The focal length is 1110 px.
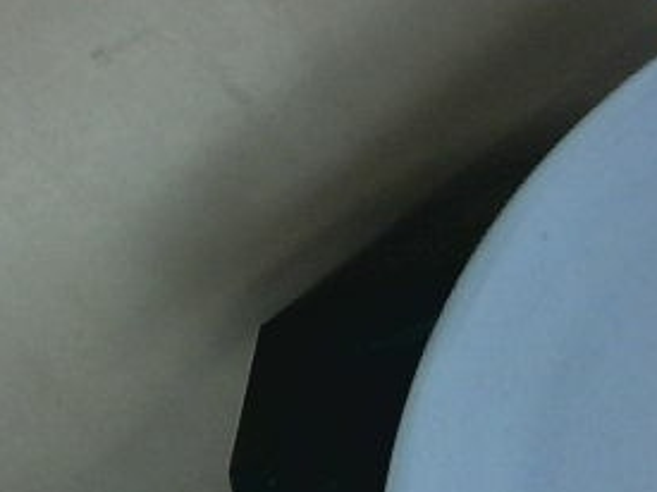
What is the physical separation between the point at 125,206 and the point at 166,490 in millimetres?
72

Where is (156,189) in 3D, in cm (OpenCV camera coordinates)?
(-4.0, -1.3, 25.7)

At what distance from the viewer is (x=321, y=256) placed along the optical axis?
260mm

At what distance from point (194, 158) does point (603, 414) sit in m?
0.10

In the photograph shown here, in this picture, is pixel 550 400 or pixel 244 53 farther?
pixel 244 53

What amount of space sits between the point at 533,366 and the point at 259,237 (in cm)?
7.4

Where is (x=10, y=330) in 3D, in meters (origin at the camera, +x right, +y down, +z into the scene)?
(-0.077, 0.021, 0.265)

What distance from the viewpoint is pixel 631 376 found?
0.23m

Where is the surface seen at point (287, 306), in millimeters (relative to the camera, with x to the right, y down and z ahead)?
(-10, 14, 262)

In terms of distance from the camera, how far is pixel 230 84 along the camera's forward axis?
9.85 inches

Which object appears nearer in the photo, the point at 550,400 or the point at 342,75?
the point at 550,400

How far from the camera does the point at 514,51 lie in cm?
24.7

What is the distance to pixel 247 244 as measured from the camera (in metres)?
0.26

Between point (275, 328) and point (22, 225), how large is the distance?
6.5 centimetres

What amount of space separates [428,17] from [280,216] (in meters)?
0.06

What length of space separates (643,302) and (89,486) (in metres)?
0.14

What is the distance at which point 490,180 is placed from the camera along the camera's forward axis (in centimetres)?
25.4

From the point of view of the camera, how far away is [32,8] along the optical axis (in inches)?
9.63

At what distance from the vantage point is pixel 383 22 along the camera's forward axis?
246 mm

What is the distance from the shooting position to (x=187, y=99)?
0.823ft
